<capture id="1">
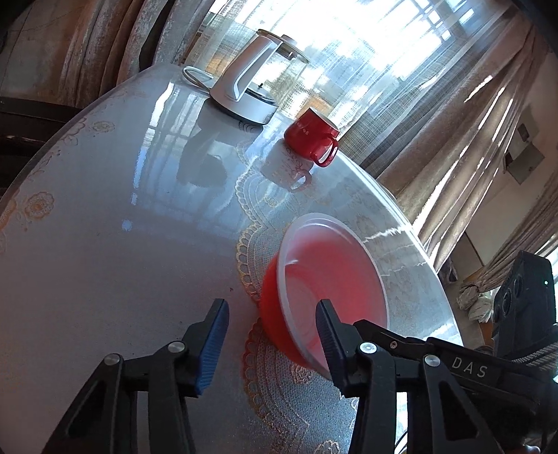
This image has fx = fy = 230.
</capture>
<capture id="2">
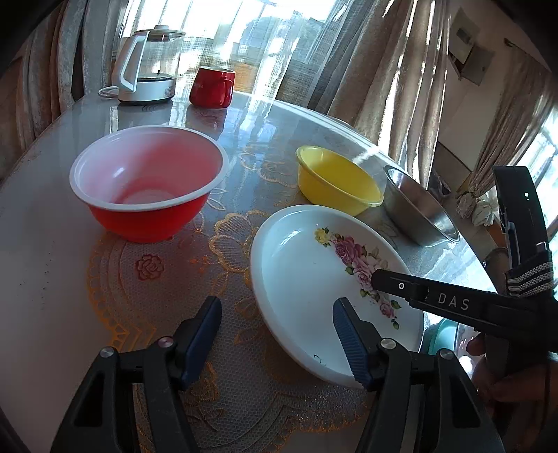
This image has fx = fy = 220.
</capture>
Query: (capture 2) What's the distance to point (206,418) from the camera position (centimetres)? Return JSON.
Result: {"result_cm": 8.0}
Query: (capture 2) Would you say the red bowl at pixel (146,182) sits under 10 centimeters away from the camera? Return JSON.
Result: {"result": false}
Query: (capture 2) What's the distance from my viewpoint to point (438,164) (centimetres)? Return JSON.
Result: {"result_cm": 170.8}
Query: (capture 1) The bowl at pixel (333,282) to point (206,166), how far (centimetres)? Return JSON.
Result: {"result_cm": 17.5}
